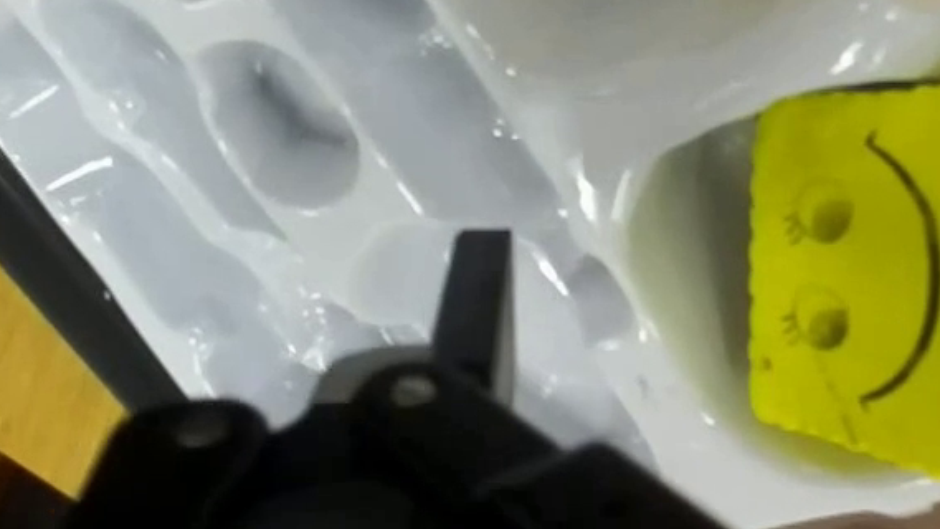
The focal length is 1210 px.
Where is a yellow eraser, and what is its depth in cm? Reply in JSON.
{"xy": [929, 185], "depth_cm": 14.4}
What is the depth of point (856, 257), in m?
0.152
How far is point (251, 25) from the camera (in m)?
0.174
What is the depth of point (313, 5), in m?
0.169
